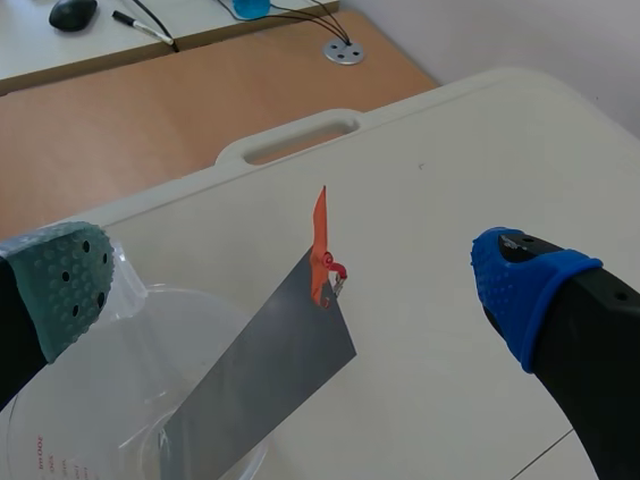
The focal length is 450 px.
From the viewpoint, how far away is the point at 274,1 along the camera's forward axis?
2.747 feet

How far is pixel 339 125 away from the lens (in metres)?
0.379

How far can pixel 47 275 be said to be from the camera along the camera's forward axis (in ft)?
0.299

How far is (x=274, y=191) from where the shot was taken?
1.050 ft

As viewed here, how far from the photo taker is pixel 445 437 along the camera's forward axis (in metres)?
0.236

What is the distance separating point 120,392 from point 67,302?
169 millimetres

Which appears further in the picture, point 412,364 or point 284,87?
point 284,87

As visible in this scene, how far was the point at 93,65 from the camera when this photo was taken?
2.356ft

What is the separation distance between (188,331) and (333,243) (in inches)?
4.21

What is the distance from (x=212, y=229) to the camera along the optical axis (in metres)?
0.300

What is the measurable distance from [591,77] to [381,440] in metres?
0.517

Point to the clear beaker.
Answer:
(101, 393)

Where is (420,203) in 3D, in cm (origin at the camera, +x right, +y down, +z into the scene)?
(7.4, -2.7, 32.4)

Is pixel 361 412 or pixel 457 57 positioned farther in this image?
pixel 457 57

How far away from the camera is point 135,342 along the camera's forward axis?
0.845 feet

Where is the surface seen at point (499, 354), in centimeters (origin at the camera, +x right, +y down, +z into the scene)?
(10.8, 6.9, 26.3)

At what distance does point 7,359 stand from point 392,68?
77.0 centimetres

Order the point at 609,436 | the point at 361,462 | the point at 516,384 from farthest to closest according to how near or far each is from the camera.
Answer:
the point at 516,384 > the point at 361,462 > the point at 609,436
